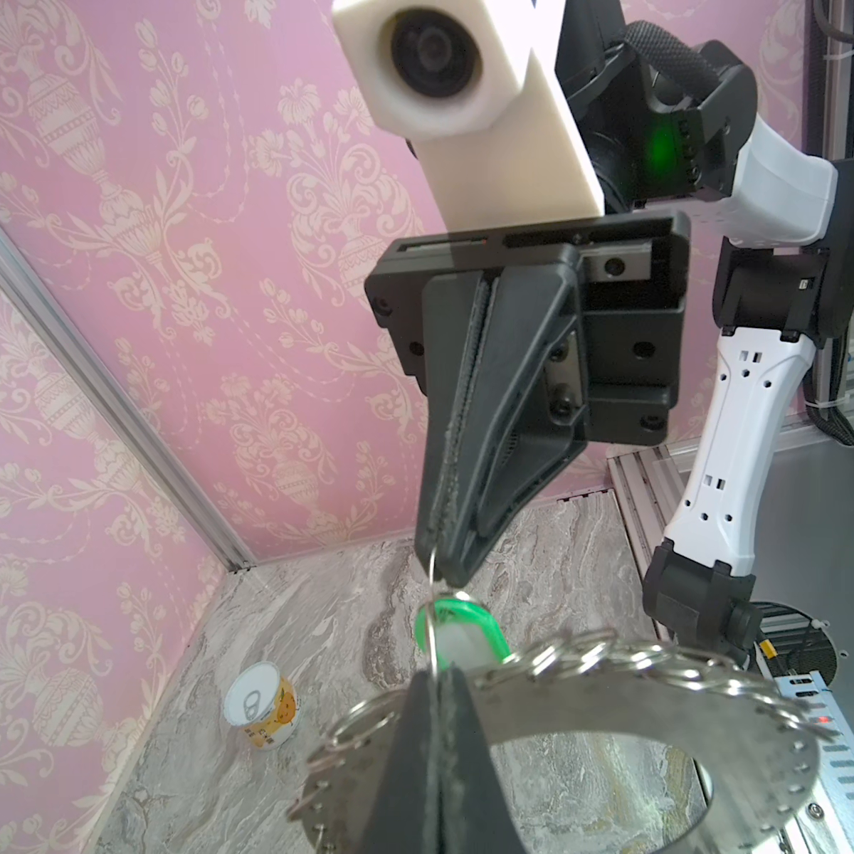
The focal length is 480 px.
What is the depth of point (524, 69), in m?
0.106
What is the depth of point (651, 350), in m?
0.157
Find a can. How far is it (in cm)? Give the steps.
Location: (263, 704)
Endpoints: (237, 677), (290, 735)
Size in pixels = √((290 - 237)² + (735 - 677)²) = 79 px
Actual size ≈ 9.6 cm
Depth = focal length · actual size / size in pixels = 480 · 9.6 / 79 = 58.3 cm
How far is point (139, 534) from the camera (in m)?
0.781
